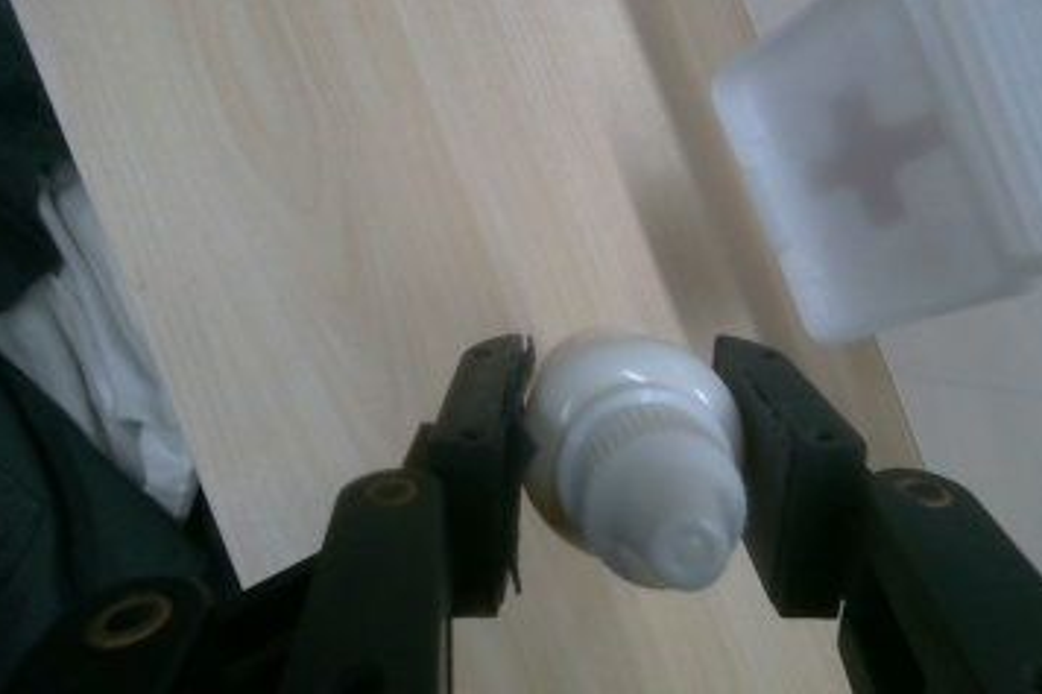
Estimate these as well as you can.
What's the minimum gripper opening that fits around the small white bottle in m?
Approximately 0.027 m

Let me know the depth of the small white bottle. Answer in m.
Approximately 0.072 m

